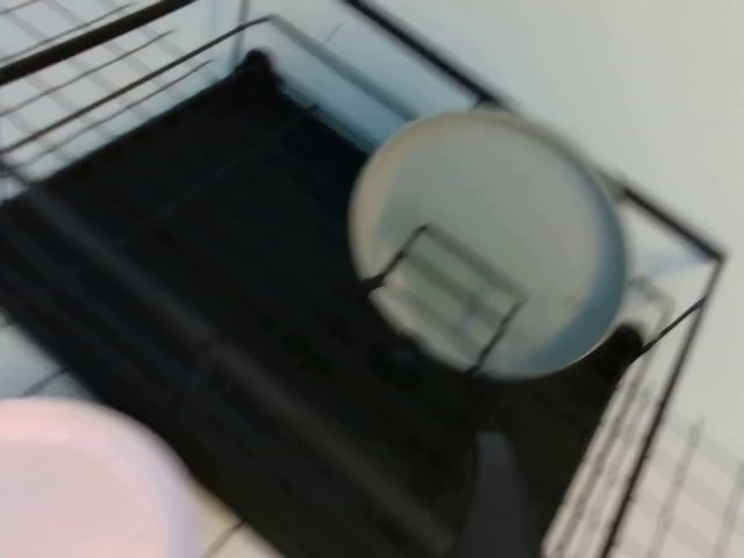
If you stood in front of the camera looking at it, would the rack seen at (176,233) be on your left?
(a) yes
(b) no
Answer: (b) no
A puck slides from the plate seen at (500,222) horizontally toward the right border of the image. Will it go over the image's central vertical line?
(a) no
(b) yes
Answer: (a) no
